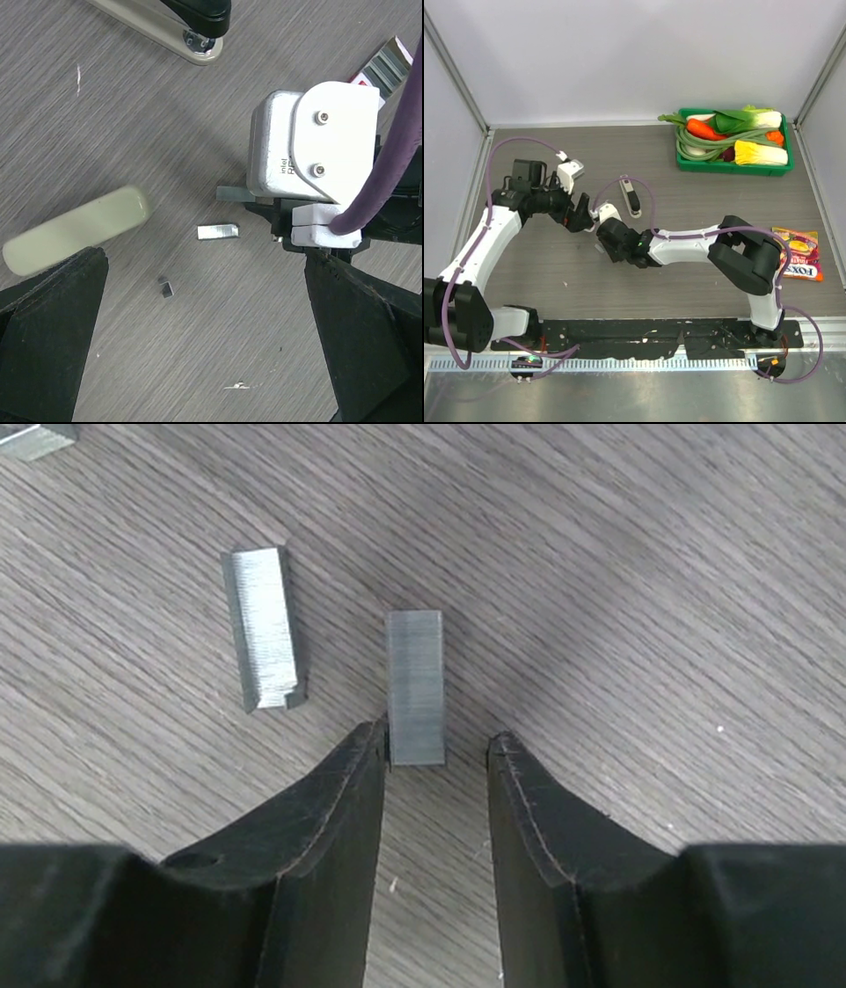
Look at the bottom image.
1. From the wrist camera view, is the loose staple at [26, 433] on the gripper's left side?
Yes.
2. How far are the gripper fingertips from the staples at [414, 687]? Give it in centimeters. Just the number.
1.4
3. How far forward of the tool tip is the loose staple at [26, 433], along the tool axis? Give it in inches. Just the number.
1.5
